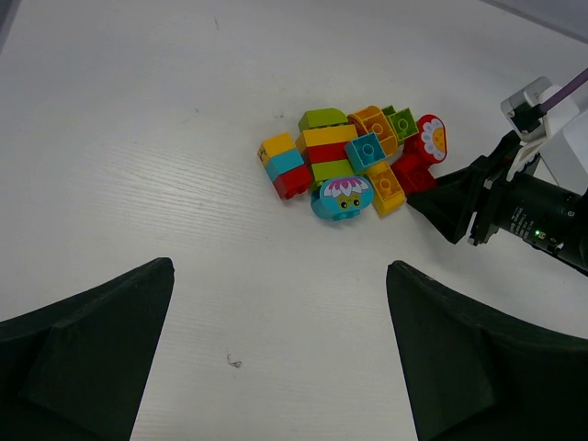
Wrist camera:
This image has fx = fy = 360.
**Question:** Can you see whether point x=138, y=197 or point x=518, y=20 is farther from the camera?
A. point x=138, y=197
B. point x=518, y=20
**Answer:** B

**Question:** Point x=195, y=86 and point x=265, y=47: distance?
A. 10.2 cm
B. 19.8 cm
**Answer:** A

**Question:** Identify whichever of point x=474, y=84 and point x=387, y=409 lies farther from the camera.
A. point x=387, y=409
B. point x=474, y=84
**Answer:** B

**Question:** How far from the camera would you say point x=265, y=47 is?
A. 42.5 cm
B. 25.4 cm
**Answer:** A

